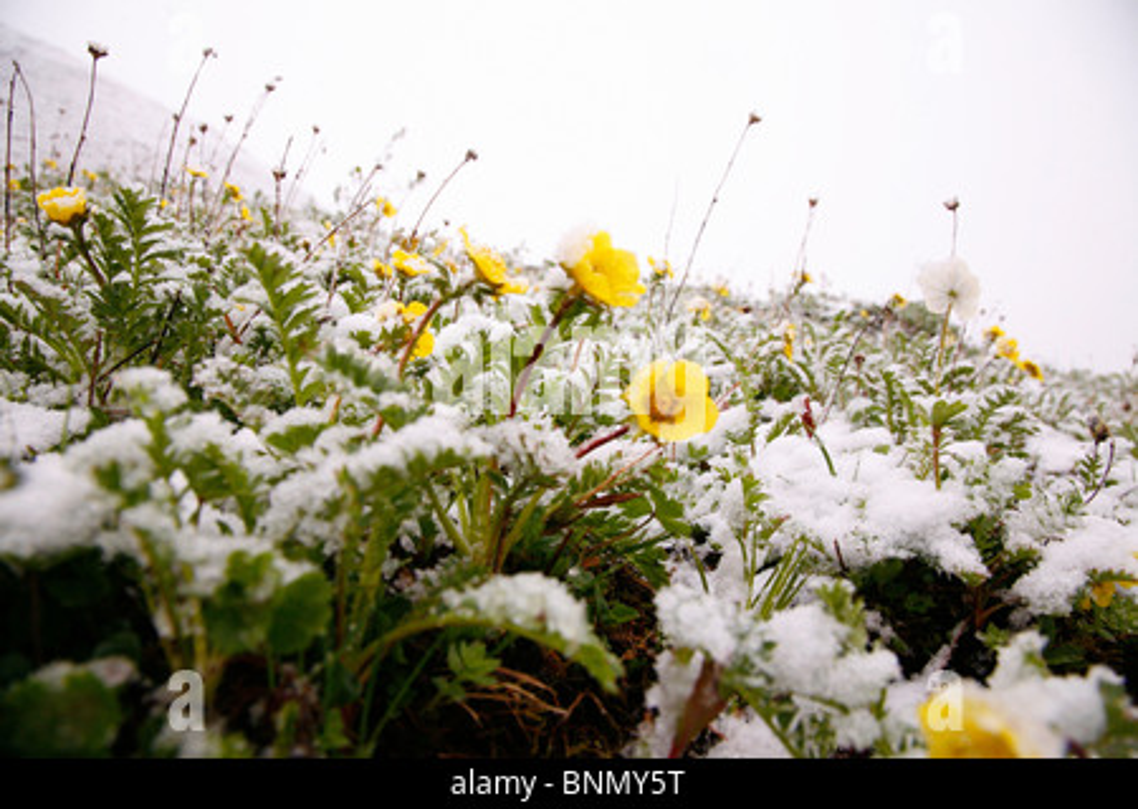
the yellow flower seen at <982, 729> camera depth: 0.150 m
depth diff the spot at pixel <593, 271> - the green leaf seen at <299, 613>: 0.060 m
the spot at pixel <102, 461> observed depth: 0.153 m
the spot at pixel <593, 271>–the yellow flower seen at <982, 729> distance: 0.162 m
